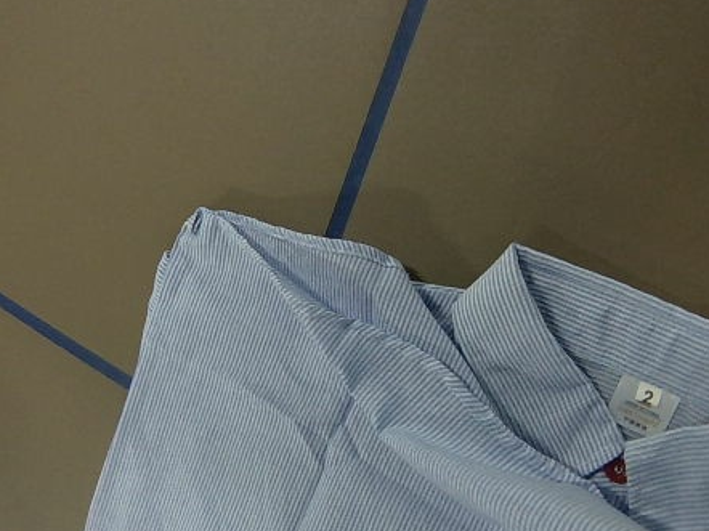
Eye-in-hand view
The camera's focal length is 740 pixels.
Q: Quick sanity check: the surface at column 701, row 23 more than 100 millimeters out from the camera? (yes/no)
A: yes
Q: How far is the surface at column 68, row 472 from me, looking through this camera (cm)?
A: About 51.0 centimeters.
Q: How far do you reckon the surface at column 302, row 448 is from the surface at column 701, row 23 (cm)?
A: I get 28.6 centimeters.
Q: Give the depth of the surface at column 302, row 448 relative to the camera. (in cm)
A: 41.4 centimeters from the camera.
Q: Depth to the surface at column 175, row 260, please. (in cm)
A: The camera is 44.6 centimeters from the surface at column 175, row 260.
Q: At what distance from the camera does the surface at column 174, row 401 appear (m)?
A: The camera is 0.454 meters from the surface at column 174, row 401.
